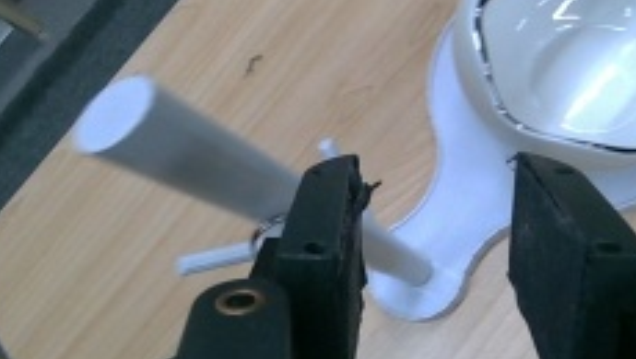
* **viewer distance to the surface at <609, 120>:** 12.5 inches
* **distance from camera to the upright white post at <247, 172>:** 6.3 inches
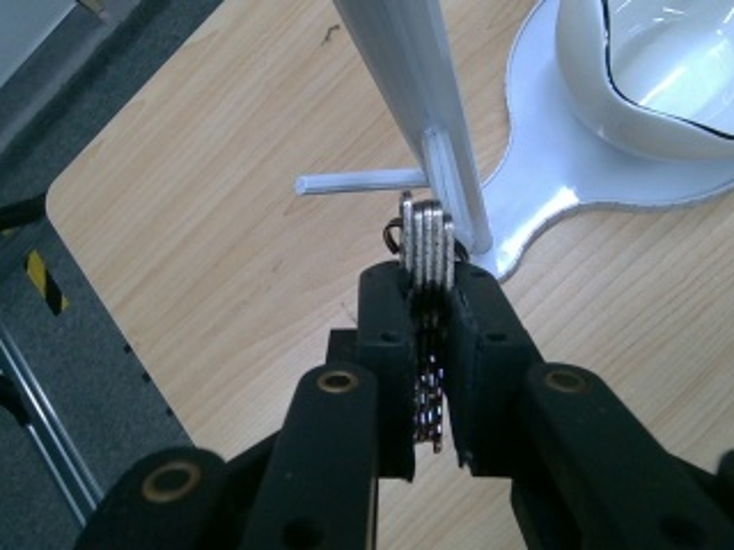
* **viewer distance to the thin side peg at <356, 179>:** 7.2 inches
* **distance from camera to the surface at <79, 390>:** 44.5 inches
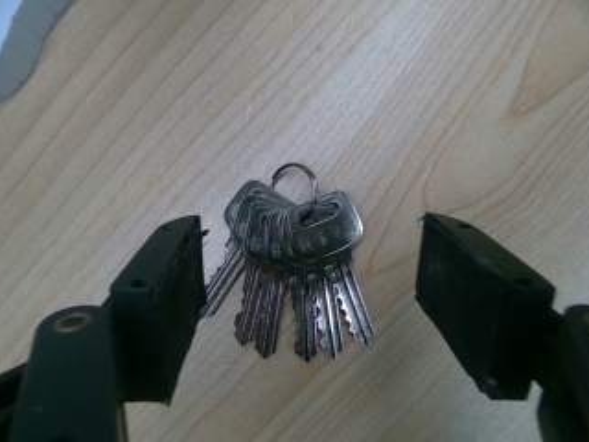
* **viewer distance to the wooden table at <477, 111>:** 5.4 inches
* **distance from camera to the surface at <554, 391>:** 2.6 inches
